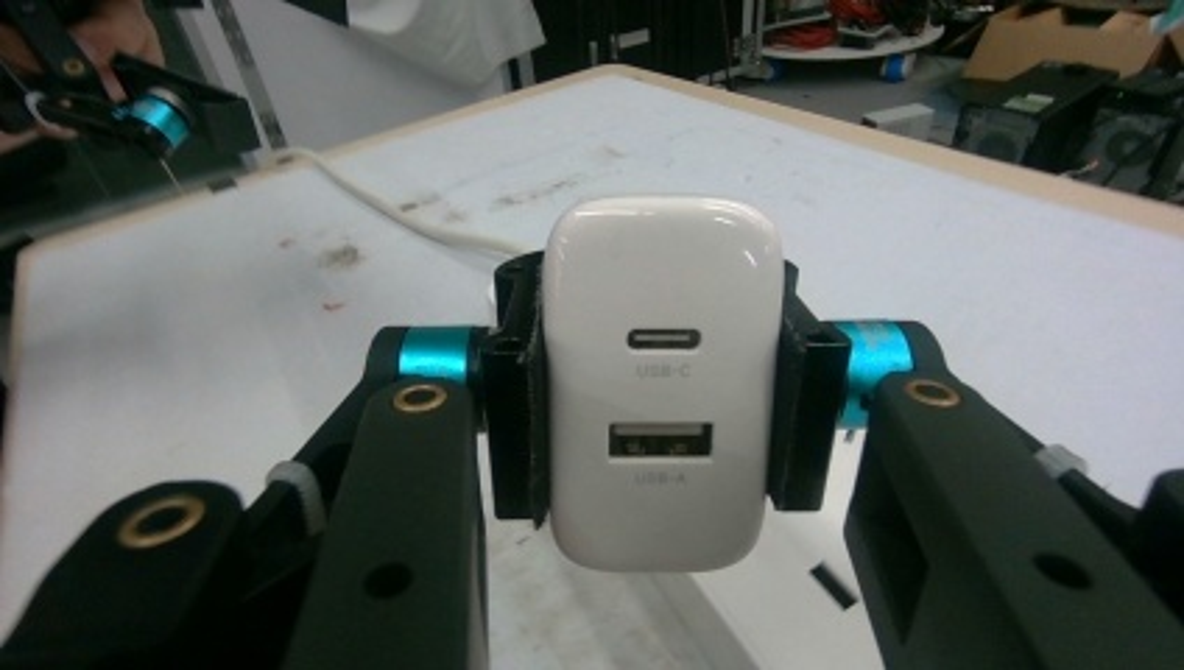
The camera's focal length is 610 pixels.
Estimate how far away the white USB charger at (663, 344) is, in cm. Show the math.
Real size: about 5.9 cm
Endpoints: (663, 196), (663, 570)
Size in the image = 570 - 196 = 374 px
Depth = focal length * real size / size in the image = 610 * 5.9 / 374 = 9.6 cm
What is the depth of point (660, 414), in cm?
9.3
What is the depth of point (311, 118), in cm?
188.6
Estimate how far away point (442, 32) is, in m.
1.852
